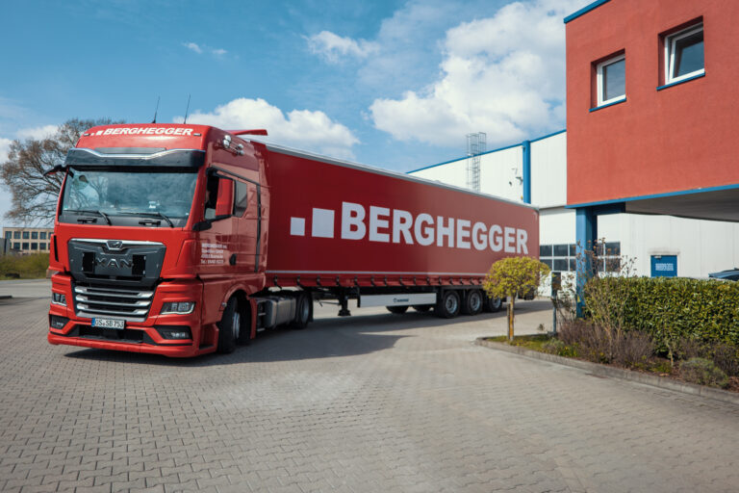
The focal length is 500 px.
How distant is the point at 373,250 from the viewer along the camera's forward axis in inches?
495

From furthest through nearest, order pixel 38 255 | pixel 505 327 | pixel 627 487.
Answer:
pixel 38 255
pixel 505 327
pixel 627 487

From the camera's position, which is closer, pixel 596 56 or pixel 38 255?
pixel 596 56

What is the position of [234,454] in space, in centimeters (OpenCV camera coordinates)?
(-109, 168, 405)

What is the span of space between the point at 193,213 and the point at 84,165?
1880 millimetres

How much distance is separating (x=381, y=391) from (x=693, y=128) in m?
6.58

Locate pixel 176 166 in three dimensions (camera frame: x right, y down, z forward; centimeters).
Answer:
(-282, -117, 735)

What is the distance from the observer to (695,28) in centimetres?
846

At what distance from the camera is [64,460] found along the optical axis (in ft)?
12.6

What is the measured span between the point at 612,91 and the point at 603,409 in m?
6.79

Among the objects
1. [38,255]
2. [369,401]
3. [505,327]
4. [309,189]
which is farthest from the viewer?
[38,255]

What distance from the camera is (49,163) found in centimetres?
2956

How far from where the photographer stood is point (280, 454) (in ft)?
13.4

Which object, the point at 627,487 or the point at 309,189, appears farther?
the point at 309,189

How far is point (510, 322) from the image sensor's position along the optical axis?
1025 centimetres

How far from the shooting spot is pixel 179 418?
194 inches

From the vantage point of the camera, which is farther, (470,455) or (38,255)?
(38,255)

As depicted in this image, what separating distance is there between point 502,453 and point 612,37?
8.62 meters

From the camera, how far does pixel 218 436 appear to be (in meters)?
4.46

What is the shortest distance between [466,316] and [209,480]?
1347 cm

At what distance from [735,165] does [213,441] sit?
818 cm

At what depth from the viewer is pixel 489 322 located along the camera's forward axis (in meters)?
14.8

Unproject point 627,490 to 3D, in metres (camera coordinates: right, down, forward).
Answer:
(1.87, 1.76, 3.64)
